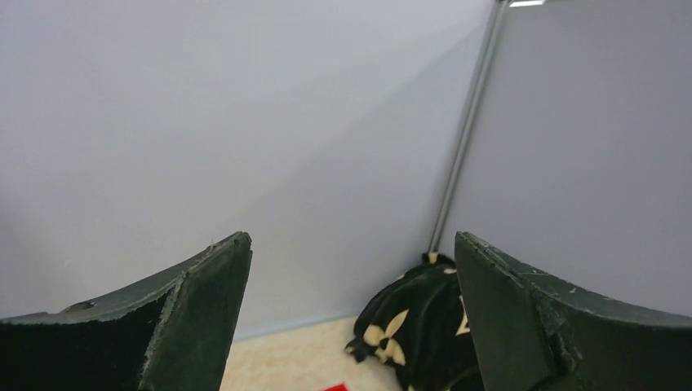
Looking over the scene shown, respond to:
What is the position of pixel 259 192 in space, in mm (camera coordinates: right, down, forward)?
(-205, -7, 788)

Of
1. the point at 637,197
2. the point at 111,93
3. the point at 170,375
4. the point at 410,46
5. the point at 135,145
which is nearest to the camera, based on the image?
the point at 170,375

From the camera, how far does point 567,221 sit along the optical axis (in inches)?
31.39

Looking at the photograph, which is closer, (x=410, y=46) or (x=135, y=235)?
(x=135, y=235)

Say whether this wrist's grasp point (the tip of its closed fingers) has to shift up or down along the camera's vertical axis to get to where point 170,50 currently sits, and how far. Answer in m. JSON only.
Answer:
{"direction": "up", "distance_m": 0.266}

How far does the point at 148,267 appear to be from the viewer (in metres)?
0.744

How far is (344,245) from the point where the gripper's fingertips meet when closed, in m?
0.836

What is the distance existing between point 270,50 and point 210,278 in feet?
2.136

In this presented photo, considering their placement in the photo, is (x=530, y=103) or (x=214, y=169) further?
(x=530, y=103)

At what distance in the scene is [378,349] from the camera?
0.864m

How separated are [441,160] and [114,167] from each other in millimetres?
801

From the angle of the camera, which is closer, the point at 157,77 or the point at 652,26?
the point at 157,77

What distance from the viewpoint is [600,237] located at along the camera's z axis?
0.742 metres

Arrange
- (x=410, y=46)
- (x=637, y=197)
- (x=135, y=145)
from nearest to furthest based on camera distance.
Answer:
(x=135, y=145) → (x=637, y=197) → (x=410, y=46)

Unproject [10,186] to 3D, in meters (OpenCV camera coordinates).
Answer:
(-0.557, -0.014, 0.569)

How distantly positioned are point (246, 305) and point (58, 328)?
0.905 m

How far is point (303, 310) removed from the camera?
993 millimetres

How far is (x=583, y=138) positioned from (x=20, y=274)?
1.139 metres

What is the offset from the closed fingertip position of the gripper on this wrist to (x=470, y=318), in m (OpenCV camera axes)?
(0.044, 0.026, -0.018)

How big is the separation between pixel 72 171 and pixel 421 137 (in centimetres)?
76.7

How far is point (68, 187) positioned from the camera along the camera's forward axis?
608 mm

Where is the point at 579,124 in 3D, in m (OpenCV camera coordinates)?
(0.498, -0.156, 0.762)

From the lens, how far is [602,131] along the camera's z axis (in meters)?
0.726

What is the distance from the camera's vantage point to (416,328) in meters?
0.824

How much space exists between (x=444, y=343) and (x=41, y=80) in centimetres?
88.0

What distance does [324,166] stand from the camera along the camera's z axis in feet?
2.767

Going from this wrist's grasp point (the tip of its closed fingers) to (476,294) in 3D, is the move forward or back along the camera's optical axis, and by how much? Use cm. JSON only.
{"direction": "back", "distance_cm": 2.6}
